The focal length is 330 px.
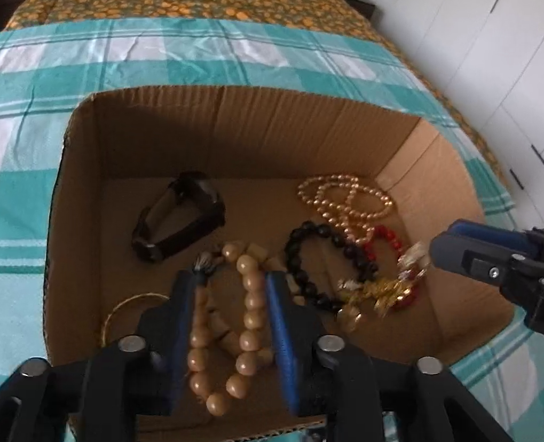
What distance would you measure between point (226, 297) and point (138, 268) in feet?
0.211

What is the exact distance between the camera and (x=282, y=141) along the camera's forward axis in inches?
10.34

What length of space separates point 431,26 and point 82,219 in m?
2.501

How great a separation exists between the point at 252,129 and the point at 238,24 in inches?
14.28

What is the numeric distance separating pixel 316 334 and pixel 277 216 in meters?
0.194

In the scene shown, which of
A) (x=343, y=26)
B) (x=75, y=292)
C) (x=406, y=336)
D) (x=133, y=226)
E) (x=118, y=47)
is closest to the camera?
(x=75, y=292)

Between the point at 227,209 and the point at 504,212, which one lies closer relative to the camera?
the point at 227,209

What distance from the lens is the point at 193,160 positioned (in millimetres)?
252

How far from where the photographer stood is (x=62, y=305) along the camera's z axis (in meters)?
0.127

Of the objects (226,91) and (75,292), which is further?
(226,91)

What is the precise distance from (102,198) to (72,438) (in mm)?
179

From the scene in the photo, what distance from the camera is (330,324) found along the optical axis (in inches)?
9.34

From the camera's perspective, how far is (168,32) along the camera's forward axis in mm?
415

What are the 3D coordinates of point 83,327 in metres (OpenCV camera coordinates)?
(-0.099, 0.060, 0.151)

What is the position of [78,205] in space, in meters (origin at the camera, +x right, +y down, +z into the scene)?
(-0.112, -0.008, 0.168)

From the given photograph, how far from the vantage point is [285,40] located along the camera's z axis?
49.7cm

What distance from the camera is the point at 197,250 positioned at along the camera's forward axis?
0.778 feet

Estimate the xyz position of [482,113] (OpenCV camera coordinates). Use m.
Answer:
(1.351, -0.629, 1.693)

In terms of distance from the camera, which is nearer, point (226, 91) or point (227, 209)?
point (226, 91)

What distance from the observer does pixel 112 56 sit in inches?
13.62

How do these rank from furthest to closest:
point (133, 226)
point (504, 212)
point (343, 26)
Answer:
1. point (343, 26)
2. point (504, 212)
3. point (133, 226)

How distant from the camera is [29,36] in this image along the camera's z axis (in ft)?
1.097

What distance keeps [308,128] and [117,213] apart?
6.47 inches
